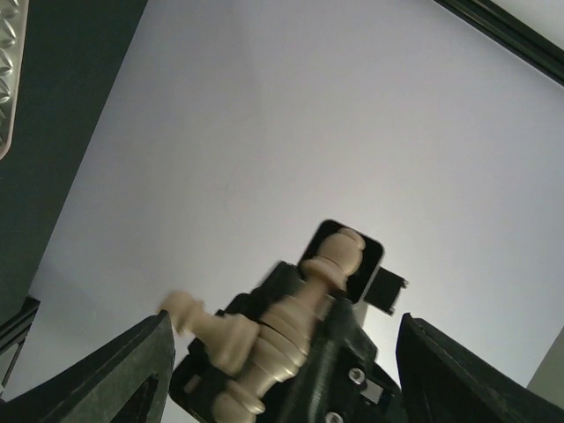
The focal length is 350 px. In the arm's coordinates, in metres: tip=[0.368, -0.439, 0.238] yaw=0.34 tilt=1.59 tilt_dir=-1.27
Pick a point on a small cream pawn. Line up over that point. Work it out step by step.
Small cream pawn: pixel (227, 337)
Where the gripper would land: (285, 333)
Error right in the image: about -0.008 m
Error up in the image: about 0.002 m
Image right, in the arm's axes = (cos(yaw), sin(yaw)) = (cos(0.34), sin(0.34)) = (0.943, 0.333)
Image up, in the arm's axes = (-sin(yaw), cos(yaw)) = (-0.333, 0.943)
Move = error right * image right + error up * image up = -0.008 * (0.943, 0.333) + 0.002 * (-0.333, 0.943) = (-0.008, -0.001) m
New position = tip + move = (0.368, -0.439) + (-0.008, -0.001) = (0.360, -0.440) m
Length of the move = sqrt((-0.008)^2 + (-0.001)^2) = 0.008 m
Lined up to begin with (within 0.02 m)? 0.008 < 0.02, so yes
